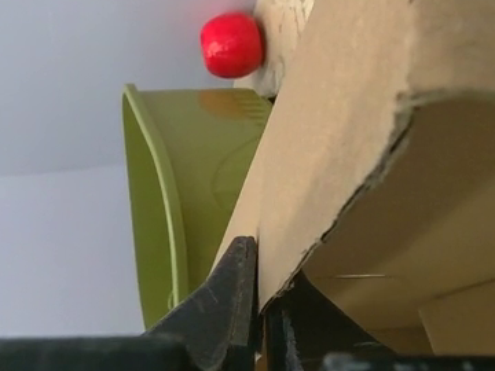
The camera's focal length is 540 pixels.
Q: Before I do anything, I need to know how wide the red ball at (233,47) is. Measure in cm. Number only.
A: 6.9
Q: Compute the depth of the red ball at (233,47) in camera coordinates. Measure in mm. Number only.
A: 608
